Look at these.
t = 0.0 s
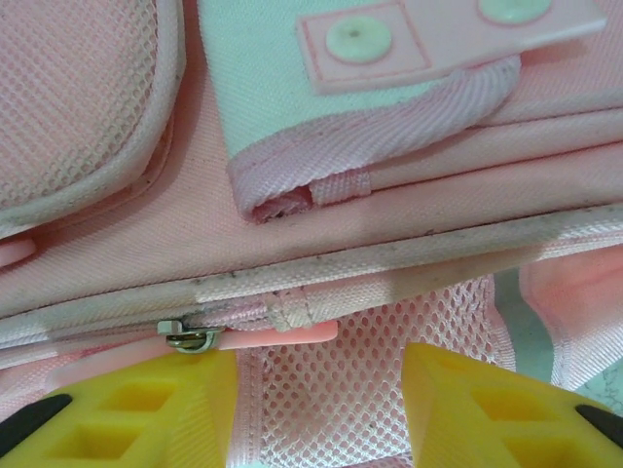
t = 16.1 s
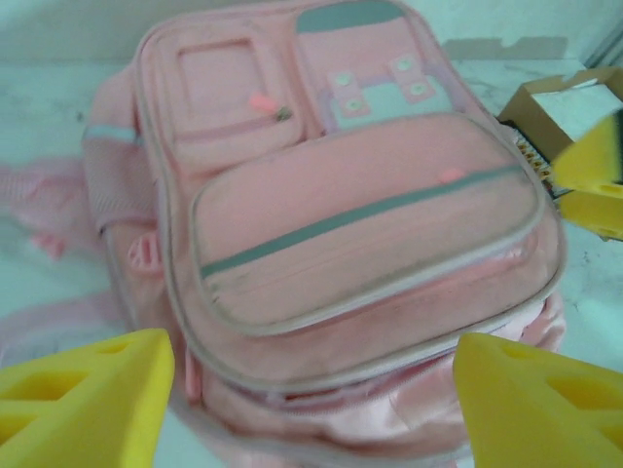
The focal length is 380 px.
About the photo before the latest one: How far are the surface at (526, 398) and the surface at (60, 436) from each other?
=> 7.2 centimetres
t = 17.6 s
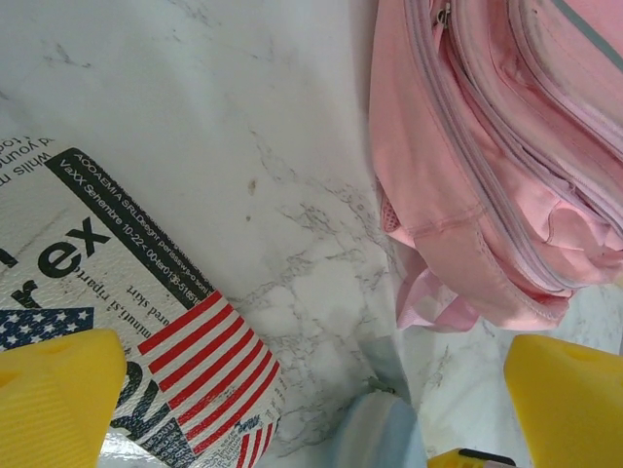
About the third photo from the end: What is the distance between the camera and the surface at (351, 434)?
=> 9.7 centimetres
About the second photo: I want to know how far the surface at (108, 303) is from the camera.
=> 29.4 centimetres
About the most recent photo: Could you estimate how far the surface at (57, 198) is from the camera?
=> 11.7 centimetres
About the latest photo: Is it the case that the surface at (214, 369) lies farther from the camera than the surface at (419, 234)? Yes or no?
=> no
